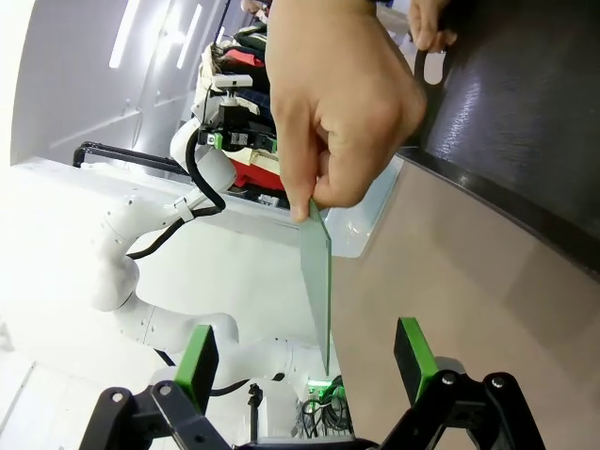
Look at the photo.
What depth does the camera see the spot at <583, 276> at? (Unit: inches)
approximately 8.1 in
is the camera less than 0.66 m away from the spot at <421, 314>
yes
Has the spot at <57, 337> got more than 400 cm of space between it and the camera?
no
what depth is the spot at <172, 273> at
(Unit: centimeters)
approximately 184.0 cm
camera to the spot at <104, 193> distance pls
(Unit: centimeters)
approximately 161.8 cm
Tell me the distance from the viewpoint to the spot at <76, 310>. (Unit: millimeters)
approximately 1914 mm
